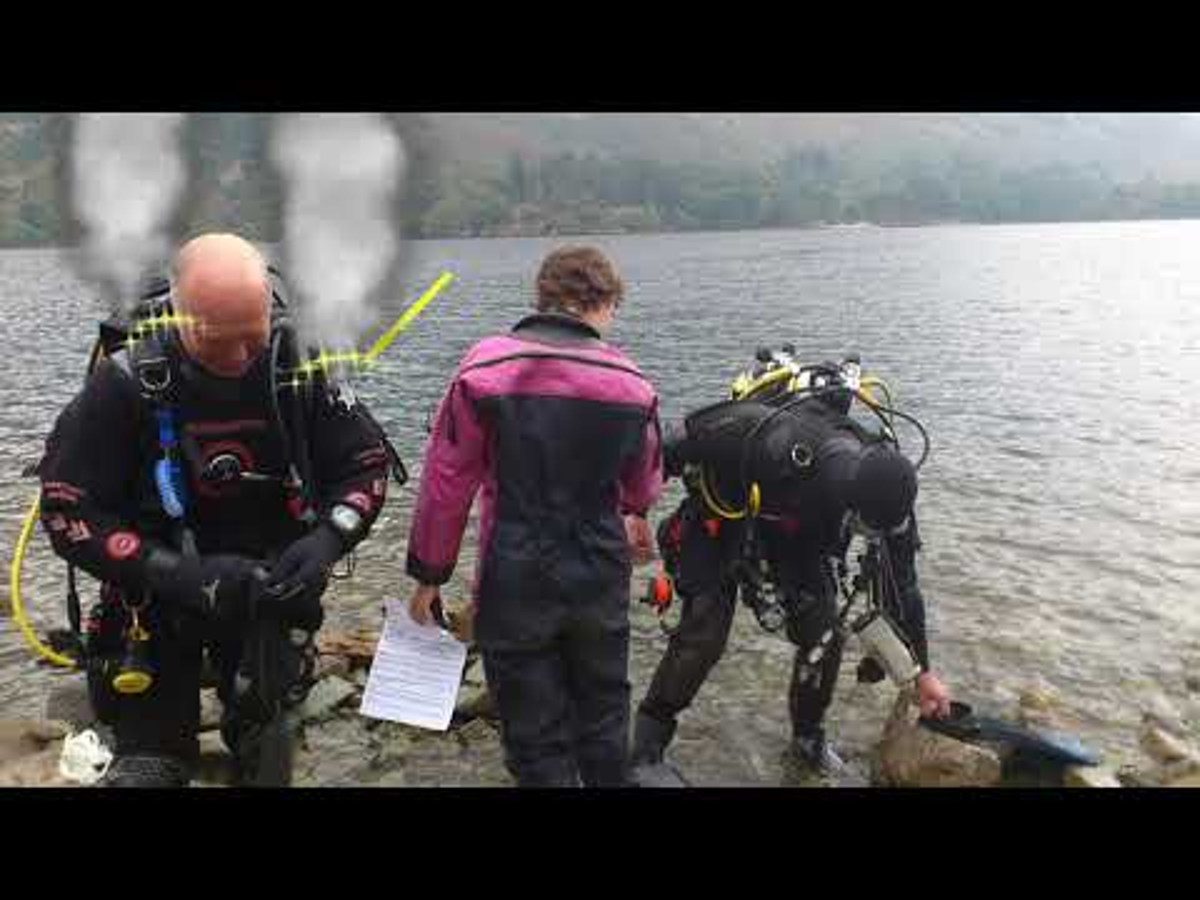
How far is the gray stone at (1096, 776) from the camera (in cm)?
564.3
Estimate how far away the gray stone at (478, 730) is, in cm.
650.8
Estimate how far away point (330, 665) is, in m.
7.52
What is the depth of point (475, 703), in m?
6.71
